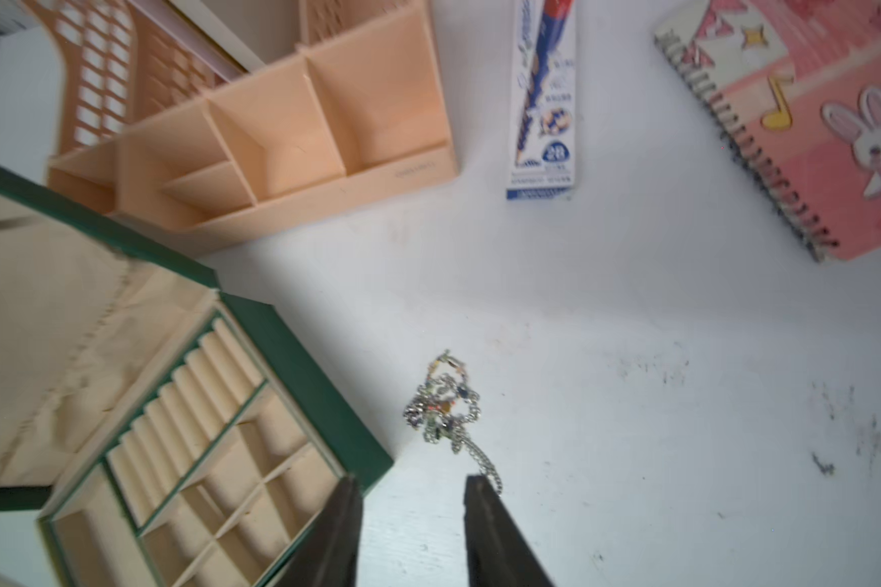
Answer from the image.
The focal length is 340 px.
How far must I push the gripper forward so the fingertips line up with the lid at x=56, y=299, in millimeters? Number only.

131

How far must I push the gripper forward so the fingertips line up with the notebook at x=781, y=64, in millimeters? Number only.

205

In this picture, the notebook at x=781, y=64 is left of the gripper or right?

right

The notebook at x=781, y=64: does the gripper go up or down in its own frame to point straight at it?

up

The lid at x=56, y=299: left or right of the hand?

left

